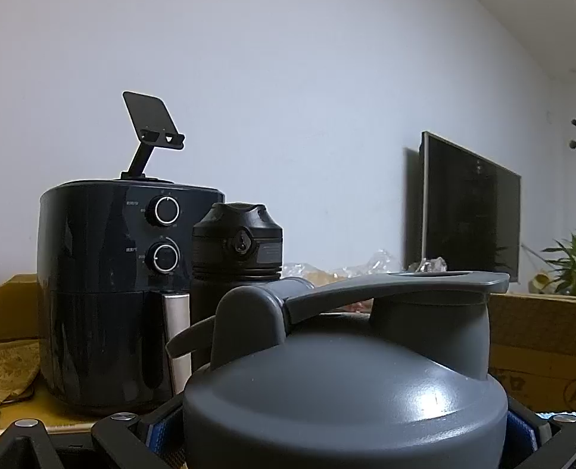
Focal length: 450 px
Q: Which is farther out, the surface at (429,396) or the surface at (324,172)?
A: The surface at (324,172)
Q: So how far away from us is the surface at (332,318) in this picture?
A: Approximately 11.5 centimetres
Q: Tell me the distance from the viewpoint to the surface at (444,59).
A: Approximately 180.1 centimetres
